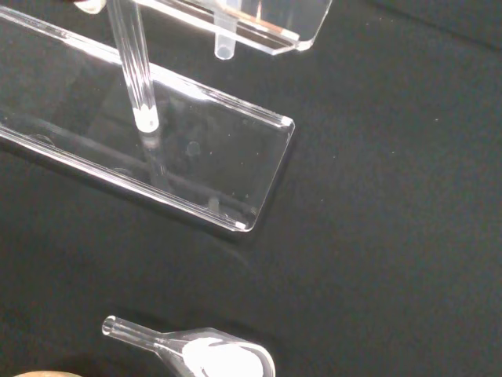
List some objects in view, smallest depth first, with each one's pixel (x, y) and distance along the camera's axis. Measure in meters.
- white powder: [201, 356]; 0.283 m
- glass weighing funnel: [205, 352]; 0.283 m
- white powder: [147, 119]; 0.331 m
- clear acrylic rack: [118, 118]; 0.349 m

